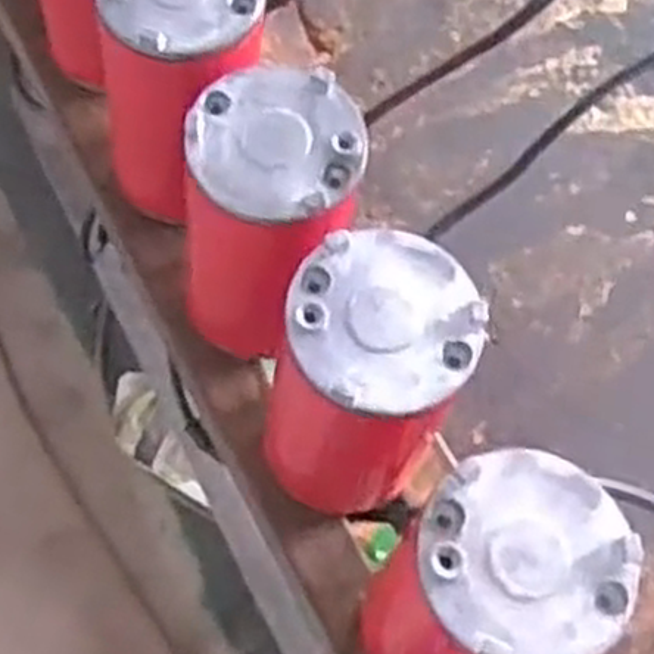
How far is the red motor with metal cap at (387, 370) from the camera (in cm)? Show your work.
Edges: (375, 226), (375, 508)
True size ≈ 12.6 cm
Size in pixels = 508 - 226 = 282 px
Focal length ≈ 1130 px
Distance from the camera = focal length × true size / size in pixels = 1130 × 12.6 / 282 = 50.5 cm
